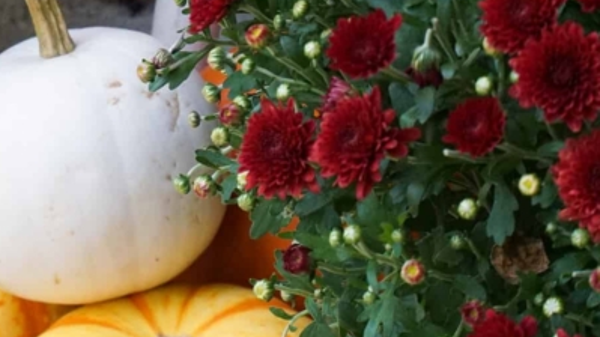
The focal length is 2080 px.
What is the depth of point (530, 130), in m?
0.907
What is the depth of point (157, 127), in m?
1.143
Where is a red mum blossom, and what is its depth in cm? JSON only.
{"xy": [360, 142], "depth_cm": 88.1}
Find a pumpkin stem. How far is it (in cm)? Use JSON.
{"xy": [45, 14], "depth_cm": 116.7}
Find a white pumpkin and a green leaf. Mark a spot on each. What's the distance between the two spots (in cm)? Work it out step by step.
White pumpkin: at (72, 164), depth ≈ 112.3 cm
Green leaf: at (503, 214), depth ≈ 91.5 cm
Gap across the image ≈ 19.7 cm
Depth gap = 112.3 - 91.5 = 20.8 cm
Total distance = √(gap across the image² + depth gap²) = √(19.7² + 20.8²) = 28.6 cm
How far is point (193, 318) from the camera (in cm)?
114.1
